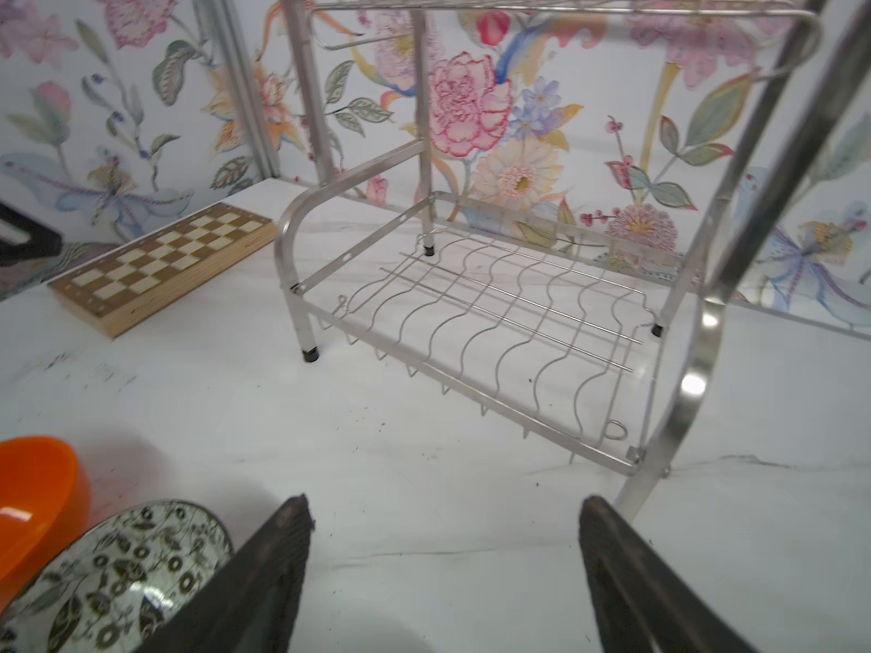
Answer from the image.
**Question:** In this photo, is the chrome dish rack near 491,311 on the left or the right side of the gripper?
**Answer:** right

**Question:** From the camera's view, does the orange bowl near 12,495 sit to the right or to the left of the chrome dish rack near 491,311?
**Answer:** left

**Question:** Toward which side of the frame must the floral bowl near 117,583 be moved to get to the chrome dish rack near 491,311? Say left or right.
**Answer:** right

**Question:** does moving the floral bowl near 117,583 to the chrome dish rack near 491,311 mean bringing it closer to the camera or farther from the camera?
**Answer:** farther

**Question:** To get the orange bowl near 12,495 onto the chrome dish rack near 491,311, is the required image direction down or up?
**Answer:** up

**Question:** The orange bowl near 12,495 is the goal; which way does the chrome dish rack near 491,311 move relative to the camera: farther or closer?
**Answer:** closer

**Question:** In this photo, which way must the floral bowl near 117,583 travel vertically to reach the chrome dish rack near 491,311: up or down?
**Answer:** up

